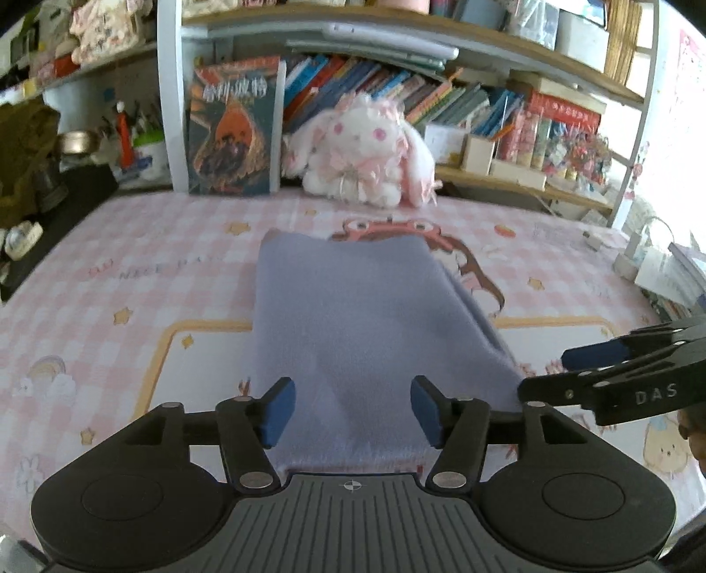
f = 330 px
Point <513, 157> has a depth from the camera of 22.4 in.
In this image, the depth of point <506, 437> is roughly 3.2 in.
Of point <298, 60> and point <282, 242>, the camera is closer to point <282, 242>.
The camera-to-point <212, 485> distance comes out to 2.2 in.
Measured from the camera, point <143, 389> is 9.0 in away.
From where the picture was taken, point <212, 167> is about 19.1 in away.
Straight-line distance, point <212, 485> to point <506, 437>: 3.0 in.
